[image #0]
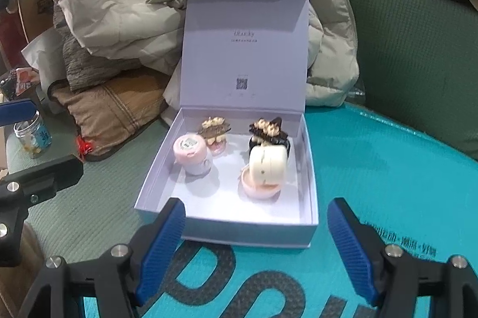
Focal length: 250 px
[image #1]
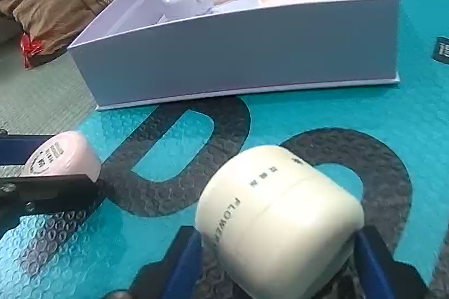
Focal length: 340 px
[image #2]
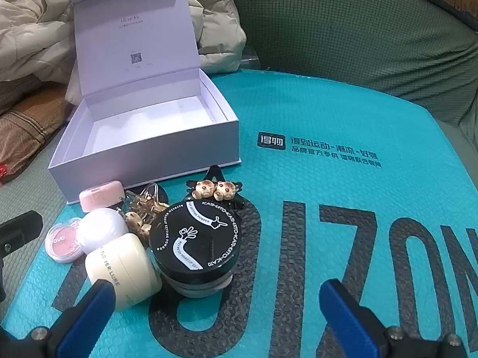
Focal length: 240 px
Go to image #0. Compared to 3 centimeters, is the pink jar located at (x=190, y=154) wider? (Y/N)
Y.
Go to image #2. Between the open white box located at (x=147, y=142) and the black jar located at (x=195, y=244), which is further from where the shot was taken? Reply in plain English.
The open white box, by depth.
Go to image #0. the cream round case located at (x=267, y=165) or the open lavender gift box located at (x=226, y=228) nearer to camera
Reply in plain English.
Should be the open lavender gift box.
